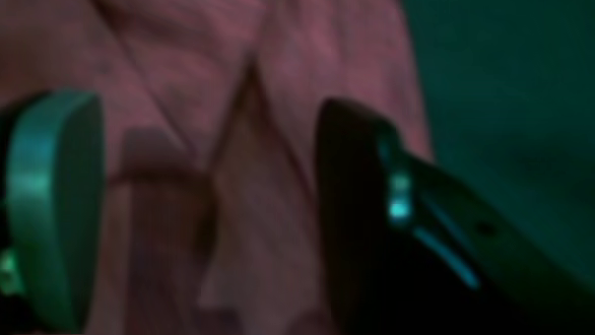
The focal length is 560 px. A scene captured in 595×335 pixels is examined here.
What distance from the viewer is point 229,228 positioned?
154 millimetres

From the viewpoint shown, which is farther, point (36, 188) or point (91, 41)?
point (91, 41)

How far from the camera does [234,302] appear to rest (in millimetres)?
155

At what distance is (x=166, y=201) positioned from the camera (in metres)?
0.152

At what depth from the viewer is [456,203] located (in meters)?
0.082

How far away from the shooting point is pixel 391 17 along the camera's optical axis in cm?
15.5

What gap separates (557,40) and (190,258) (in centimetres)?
11.3

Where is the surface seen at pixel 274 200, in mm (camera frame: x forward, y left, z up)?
(155, 7, -9)

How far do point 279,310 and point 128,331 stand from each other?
44 mm

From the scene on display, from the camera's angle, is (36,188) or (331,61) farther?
(331,61)

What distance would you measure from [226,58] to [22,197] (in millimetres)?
87

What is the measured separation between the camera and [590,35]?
15.9cm

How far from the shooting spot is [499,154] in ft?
0.521

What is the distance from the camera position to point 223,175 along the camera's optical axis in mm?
153

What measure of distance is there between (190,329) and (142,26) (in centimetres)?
8.6

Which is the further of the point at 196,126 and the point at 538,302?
the point at 196,126

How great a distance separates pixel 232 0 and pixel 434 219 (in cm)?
9.5

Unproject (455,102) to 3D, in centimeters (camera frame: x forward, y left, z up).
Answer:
(15.7, -4.0, 1.7)

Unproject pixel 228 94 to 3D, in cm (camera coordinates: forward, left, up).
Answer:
(15.2, 1.9, 2.0)

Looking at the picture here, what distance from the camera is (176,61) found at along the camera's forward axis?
15.0 cm

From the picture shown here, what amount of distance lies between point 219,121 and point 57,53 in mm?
50
